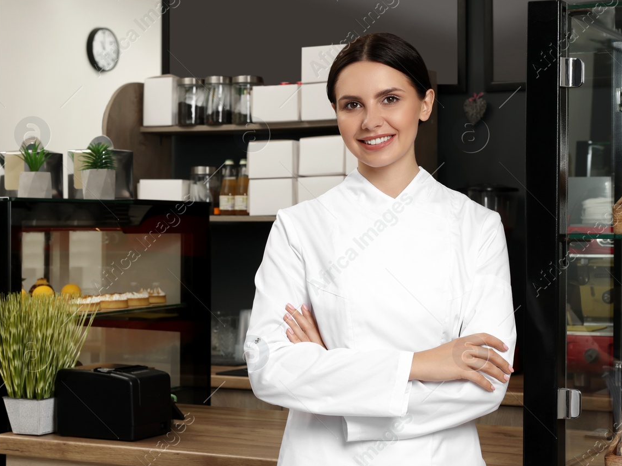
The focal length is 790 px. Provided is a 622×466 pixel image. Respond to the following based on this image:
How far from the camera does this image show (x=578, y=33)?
56.6 inches

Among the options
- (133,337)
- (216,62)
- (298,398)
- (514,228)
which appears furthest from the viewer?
(216,62)

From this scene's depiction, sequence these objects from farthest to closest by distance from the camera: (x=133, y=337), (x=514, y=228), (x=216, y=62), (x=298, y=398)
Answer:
(x=216, y=62) > (x=514, y=228) > (x=133, y=337) > (x=298, y=398)

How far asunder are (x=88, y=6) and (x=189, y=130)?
3.88 ft

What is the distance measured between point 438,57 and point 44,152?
1639mm

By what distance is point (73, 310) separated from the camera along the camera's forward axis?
2.05 metres

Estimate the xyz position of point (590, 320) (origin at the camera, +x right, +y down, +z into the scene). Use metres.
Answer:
(0.54, 0.17, 1.49)

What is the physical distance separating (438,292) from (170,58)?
9.44 ft

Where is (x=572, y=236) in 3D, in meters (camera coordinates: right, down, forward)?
(0.48, 0.01, 1.42)

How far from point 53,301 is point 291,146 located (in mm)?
1327

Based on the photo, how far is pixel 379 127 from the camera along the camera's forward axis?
130cm

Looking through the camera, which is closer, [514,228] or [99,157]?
[99,157]

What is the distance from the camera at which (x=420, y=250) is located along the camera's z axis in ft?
4.30

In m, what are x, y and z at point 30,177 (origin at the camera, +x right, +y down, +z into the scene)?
(-0.83, -0.17, 2.42)

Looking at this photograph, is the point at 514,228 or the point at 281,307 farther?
the point at 514,228

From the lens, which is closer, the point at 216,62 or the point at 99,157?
the point at 99,157

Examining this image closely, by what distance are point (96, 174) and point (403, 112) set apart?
150 centimetres

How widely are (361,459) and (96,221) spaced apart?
4.85ft

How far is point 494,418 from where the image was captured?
9.21 feet

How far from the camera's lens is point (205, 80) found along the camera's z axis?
3.39m

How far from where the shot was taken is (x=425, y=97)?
1387 millimetres

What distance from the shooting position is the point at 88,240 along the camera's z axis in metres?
2.46

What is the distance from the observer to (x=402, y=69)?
52.0 inches
